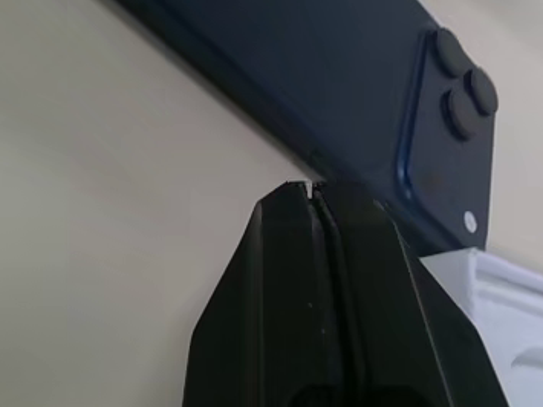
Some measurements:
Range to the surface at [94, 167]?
4.2 inches
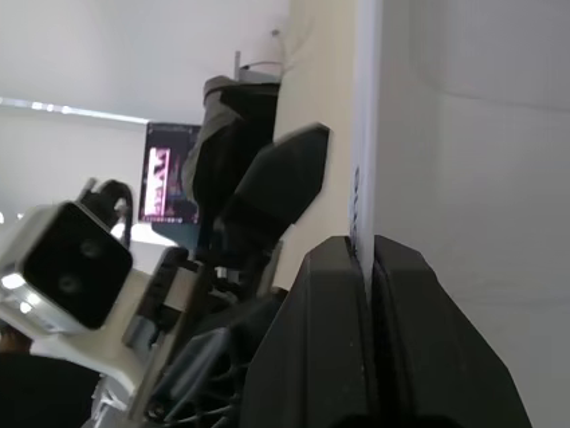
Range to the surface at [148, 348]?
8.5 inches
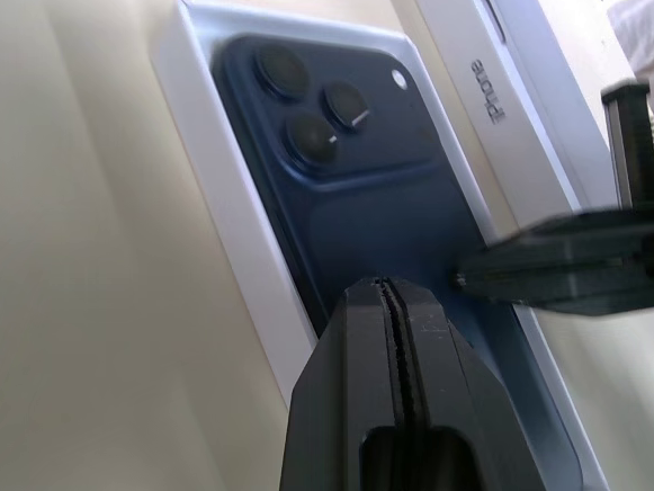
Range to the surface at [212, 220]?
4.4 inches
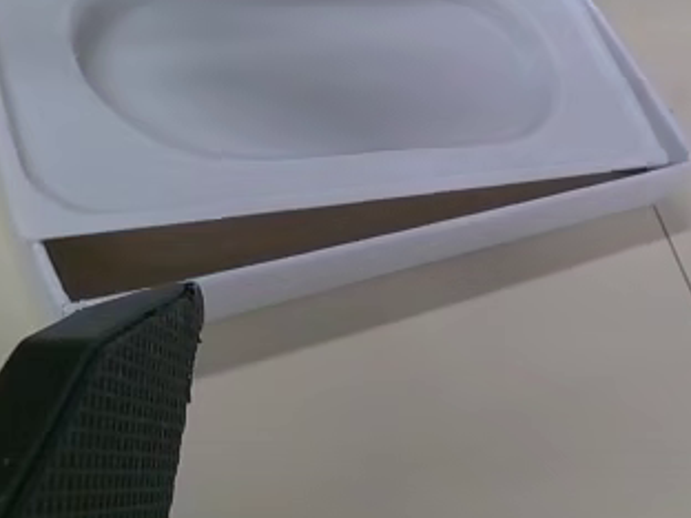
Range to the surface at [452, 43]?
10.0 inches
